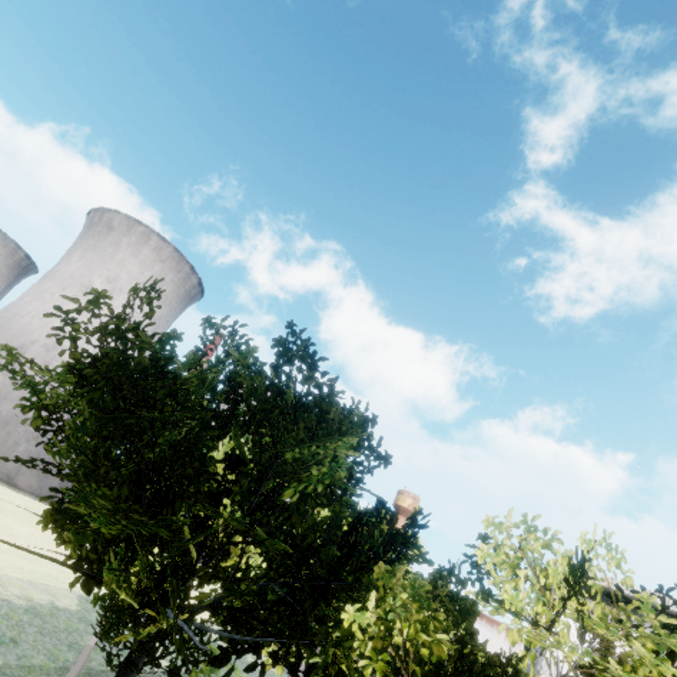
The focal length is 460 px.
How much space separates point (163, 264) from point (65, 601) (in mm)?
66011

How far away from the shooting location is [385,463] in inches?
407

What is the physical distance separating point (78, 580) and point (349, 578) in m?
5.56

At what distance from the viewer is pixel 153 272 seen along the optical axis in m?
79.0

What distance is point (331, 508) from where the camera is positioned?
837 centimetres

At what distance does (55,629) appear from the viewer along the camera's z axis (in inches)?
691

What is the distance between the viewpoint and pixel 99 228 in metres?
78.6

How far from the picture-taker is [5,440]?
57417mm

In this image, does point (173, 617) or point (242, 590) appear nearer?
point (173, 617)

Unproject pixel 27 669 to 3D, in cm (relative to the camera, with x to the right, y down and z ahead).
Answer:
(-944, 1007, 1327)

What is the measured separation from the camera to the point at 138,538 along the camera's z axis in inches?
310

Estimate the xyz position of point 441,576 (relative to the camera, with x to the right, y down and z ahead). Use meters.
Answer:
(2.29, 5.32, 10.00)

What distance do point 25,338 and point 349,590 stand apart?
74.1 m

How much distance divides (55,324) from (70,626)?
6055cm

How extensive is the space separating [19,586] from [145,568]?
19.4m

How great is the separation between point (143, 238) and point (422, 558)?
7598 cm

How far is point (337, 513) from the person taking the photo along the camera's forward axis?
330 inches

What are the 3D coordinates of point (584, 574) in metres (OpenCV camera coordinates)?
(3.33, 3.22, 6.12)

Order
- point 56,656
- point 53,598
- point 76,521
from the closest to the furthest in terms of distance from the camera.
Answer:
point 76,521, point 56,656, point 53,598

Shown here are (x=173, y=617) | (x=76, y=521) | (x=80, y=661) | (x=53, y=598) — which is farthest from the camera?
(x=53, y=598)

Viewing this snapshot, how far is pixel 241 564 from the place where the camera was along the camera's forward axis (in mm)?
9194

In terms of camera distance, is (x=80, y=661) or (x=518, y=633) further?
(x=80, y=661)

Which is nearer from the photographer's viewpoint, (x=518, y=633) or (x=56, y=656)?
(x=518, y=633)
